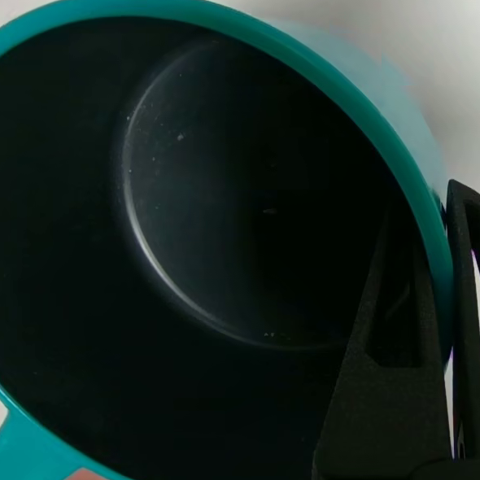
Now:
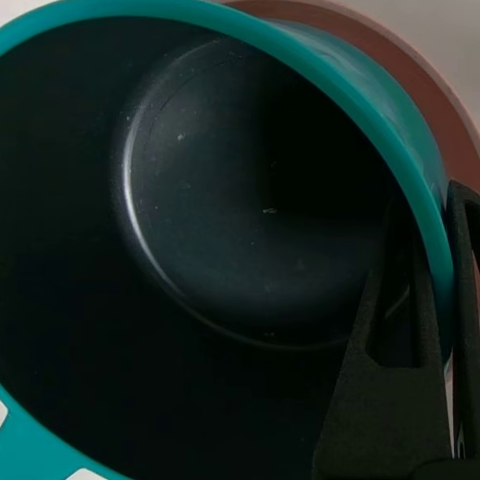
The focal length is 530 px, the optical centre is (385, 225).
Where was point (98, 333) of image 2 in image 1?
on the gripper
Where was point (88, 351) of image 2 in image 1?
on the gripper
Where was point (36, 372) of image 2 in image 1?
on the gripper
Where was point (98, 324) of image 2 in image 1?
on the gripper
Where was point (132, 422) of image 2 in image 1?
on the gripper
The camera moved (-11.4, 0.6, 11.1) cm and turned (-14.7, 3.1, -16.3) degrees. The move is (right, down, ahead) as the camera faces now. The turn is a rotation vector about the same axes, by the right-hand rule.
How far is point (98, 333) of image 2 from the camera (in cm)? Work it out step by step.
Match in image 1: it moves with the camera, so can't triangulate
Depth by eye ≈ 11.8 cm
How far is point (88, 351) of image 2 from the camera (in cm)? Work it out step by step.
Match in image 1: it moves with the camera, so can't triangulate
Depth by eye ≈ 11.5 cm
